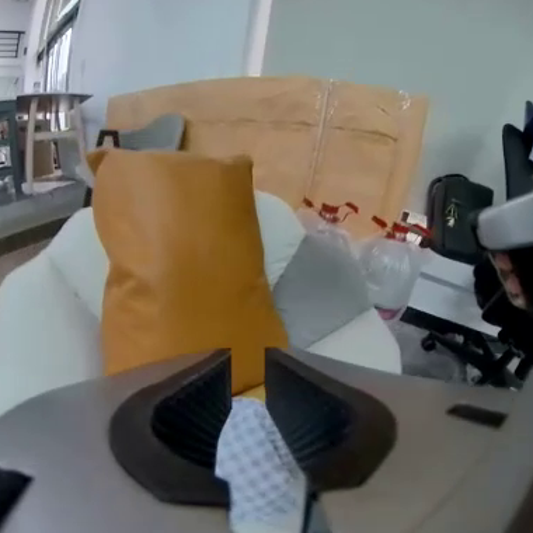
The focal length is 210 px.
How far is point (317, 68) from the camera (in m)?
0.858
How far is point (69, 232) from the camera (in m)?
0.386
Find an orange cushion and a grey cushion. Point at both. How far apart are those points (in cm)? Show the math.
Orange cushion: pixel (176, 218), depth ≈ 33.1 cm
Grey cushion: pixel (321, 289), depth ≈ 51.3 cm
Gap in the image plane ≈ 34.5 cm
Depth gap = 51.3 − 33.1 = 18.2 cm
Straight-line distance = √(gap in the image plane² + depth gap²) = √(34.5² + 18.2²) = 39.0 cm
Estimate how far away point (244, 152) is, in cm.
97.4
